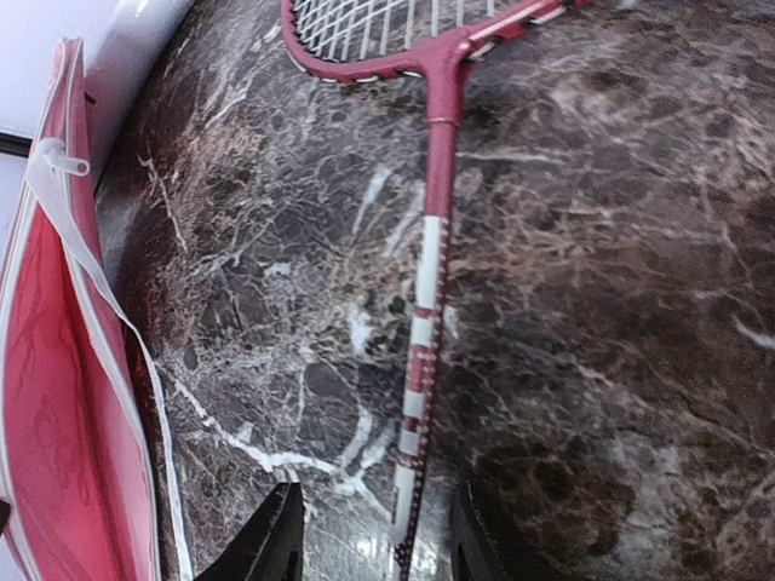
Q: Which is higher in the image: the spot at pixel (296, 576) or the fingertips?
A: In the image, the fingertips appear higher than the spot at pixel (296, 576).
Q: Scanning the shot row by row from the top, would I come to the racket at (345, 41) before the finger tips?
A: Yep.
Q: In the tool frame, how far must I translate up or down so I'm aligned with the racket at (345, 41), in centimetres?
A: Move the gripper 11.4 cm up.
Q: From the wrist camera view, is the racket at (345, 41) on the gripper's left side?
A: Yep
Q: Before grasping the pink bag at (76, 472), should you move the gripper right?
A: Nope
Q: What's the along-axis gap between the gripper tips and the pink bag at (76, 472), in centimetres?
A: It's 7.1 cm.
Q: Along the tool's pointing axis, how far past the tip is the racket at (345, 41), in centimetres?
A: The racket at (345, 41) is 11.1 cm ahead.
